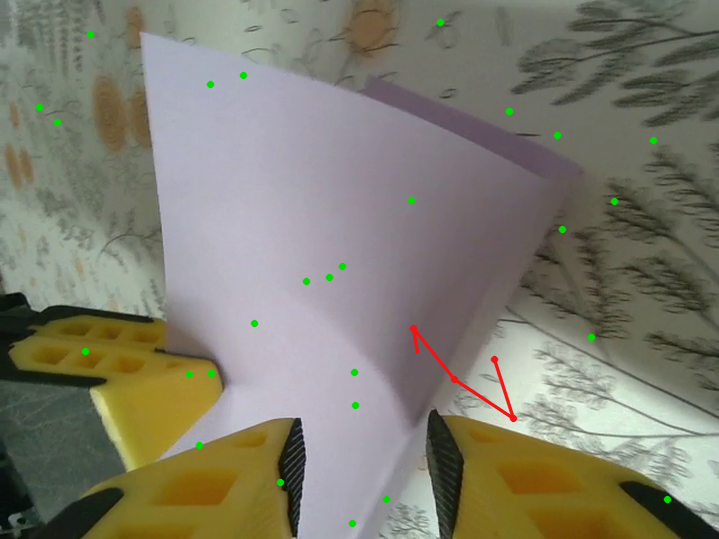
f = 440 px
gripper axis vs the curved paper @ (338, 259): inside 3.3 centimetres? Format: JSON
{"value": true}
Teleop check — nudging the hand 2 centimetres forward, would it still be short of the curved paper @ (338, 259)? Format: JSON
{"value": true}
